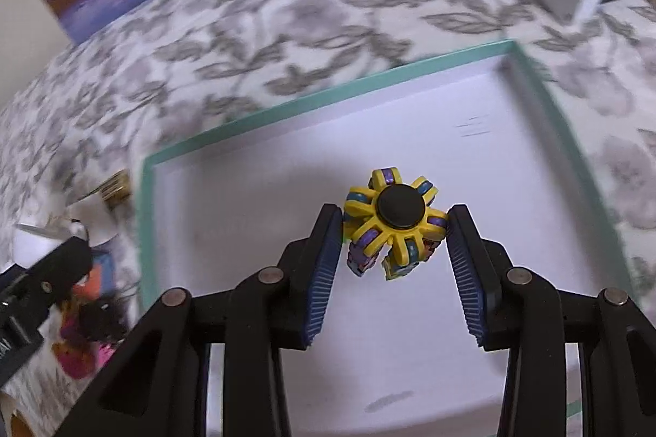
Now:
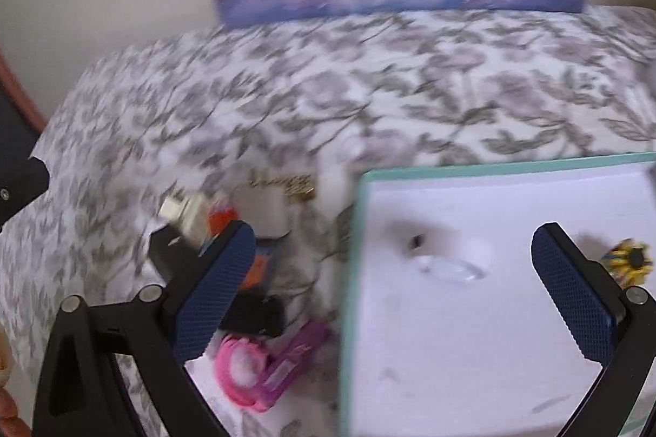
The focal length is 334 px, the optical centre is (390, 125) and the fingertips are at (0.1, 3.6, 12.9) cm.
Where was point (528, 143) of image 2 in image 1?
[320, 72]
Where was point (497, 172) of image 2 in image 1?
[271, 119]
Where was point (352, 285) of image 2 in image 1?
[146, 279]
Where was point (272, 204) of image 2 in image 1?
[99, 211]
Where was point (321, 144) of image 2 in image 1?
[131, 136]
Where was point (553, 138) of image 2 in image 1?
[354, 57]
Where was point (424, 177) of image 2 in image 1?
[195, 147]
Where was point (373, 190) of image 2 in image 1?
[157, 174]
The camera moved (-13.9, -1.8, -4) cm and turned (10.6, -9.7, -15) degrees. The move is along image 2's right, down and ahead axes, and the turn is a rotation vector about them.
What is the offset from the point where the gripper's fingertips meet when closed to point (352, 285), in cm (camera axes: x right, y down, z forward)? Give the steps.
Match in image 1: (146, 279)
Lens distortion: too large to triangulate
Estimated depth ≈ 21.7 cm
Right of the camera ≈ -2.7 cm
Down from the camera ≈ 11.4 cm
Offset = (right, down, depth) - fingertips = (-2.7, 11.4, 21.7) - (0.1, 3.6, 12.9) = (-2.8, 7.8, 8.8) cm
Between the fingers? no
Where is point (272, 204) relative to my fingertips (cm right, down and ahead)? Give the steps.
Match in image 1: (99, 211)
Lens distortion: too large to triangulate
Estimated depth ≈ 25.8 cm
Right of the camera ≈ -9.7 cm
Down from the camera ≈ 6.5 cm
Offset = (right, down, depth) - fingertips = (-9.7, 6.5, 25.8) - (0.1, 3.6, 12.9) = (-9.8, 2.9, 12.9) cm
Between the fingers? no
